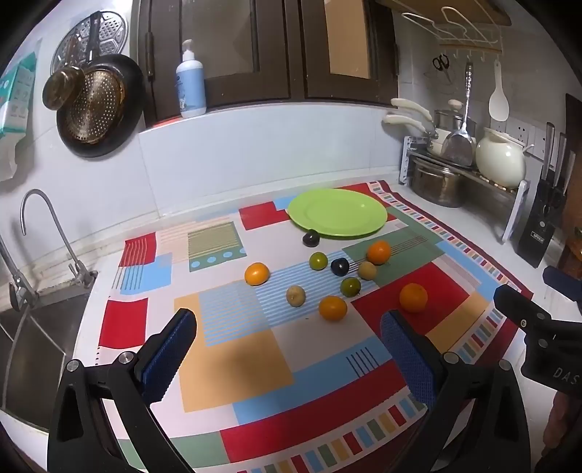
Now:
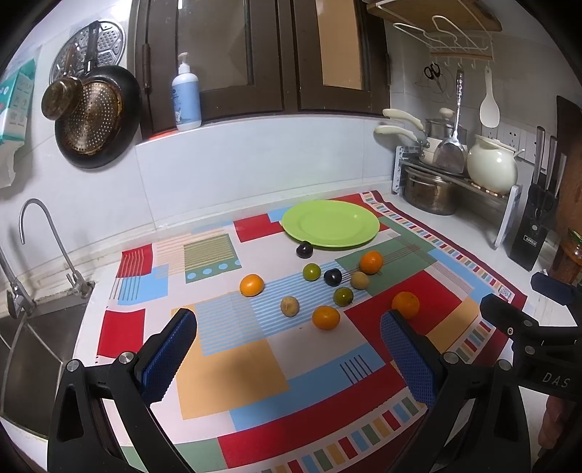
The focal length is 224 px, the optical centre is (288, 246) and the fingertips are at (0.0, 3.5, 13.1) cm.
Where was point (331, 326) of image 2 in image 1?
[338, 316]
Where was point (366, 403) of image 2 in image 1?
[372, 397]
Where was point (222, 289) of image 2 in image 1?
[227, 277]
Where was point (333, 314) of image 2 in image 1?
[340, 305]
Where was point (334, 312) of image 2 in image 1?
[341, 303]
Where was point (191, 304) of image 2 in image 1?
[194, 293]
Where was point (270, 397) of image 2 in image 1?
[274, 390]
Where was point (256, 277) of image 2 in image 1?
[261, 265]
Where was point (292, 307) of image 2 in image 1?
[298, 297]
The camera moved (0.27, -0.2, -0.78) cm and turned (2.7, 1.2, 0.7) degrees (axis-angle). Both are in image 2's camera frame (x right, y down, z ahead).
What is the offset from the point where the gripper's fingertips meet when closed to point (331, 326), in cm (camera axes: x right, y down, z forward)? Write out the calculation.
In image 1: (338, 316)
Lens distortion: small
Corrected for the turn = (338, 316) rotated by (-2.7, -1.2, -0.7) degrees = (335, 327)
Parallax in x = 335 - 331 = 4 px, too small to triangulate
Depth by eye ≈ 26.1 cm
Right of the camera ≈ 5.3 cm
Down from the camera ≈ 9.8 cm
From the fingertips = (right, down, depth) - fingertips = (5.3, 9.8, 26.1) - (0.0, 3.5, 13.1) = (5.3, 6.3, 13.0) cm
Between the fingers? no
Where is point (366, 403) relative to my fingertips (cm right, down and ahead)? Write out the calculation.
In image 1: (372, 397)
Lens distortion: too large to triangulate
Depth by eye ≈ 18.1 cm
Right of the camera ≈ 8.1 cm
Down from the camera ≈ 16.3 cm
From the fingertips = (right, down, depth) - fingertips = (8.1, 16.3, 18.1) - (0.0, 3.5, 13.1) = (8.1, 12.8, 5.0) cm
Between the fingers? no
